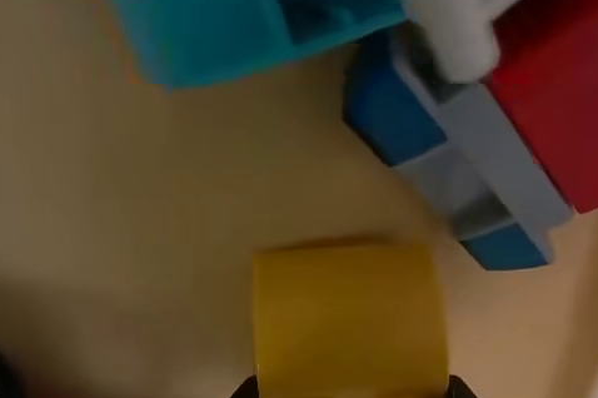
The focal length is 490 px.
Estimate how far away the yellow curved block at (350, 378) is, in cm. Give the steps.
Real span ~ 3.2 cm
Edges: (258, 384), (448, 372)
Span in the image = sqrt((448 - 258)**2 + (384 - 372)**2) = 190 px
Distance = focal length * real span / span in the image = 490 * 3.2 / 190 = 8.3 cm
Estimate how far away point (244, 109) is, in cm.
7.8
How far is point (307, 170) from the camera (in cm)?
8.6
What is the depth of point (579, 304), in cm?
12.4
